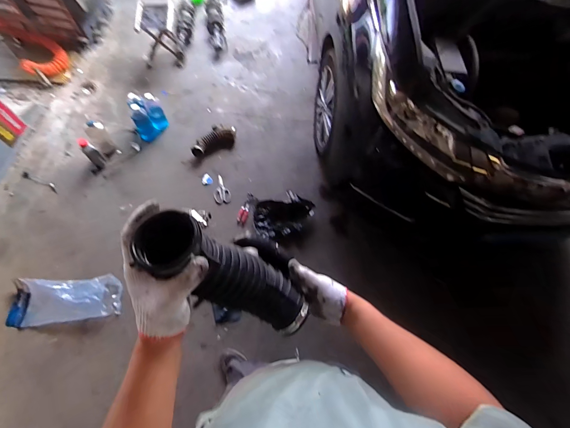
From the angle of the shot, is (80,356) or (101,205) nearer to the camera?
(80,356)

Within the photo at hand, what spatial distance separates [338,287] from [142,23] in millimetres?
2251

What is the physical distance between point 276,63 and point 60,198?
170.2 centimetres

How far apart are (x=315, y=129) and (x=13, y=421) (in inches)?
84.30

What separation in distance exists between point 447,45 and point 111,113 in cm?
201.7

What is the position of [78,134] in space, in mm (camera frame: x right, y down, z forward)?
(-1301, -497, 1837)

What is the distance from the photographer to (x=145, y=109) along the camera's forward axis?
1.81 meters

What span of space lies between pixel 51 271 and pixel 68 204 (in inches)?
15.11

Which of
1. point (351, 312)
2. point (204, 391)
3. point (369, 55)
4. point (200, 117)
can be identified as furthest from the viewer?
point (200, 117)

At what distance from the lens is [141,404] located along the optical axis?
357 millimetres

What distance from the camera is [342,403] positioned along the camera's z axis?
0.35 metres

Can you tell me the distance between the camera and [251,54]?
224.4 centimetres

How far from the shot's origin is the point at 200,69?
2159mm

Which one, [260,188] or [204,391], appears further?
[260,188]

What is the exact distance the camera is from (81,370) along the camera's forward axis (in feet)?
4.79

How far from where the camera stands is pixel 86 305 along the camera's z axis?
149.3cm

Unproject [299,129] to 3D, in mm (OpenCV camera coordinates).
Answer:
(97, -568, 1975)

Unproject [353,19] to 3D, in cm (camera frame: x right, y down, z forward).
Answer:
(28.4, -81.1, 121.7)

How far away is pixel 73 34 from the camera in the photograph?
2.11 metres

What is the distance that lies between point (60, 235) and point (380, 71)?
1821 mm

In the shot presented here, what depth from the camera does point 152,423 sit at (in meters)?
0.36

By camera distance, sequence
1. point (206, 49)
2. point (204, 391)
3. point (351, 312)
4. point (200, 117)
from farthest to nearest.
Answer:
1. point (206, 49)
2. point (200, 117)
3. point (204, 391)
4. point (351, 312)

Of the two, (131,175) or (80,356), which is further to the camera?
(131,175)
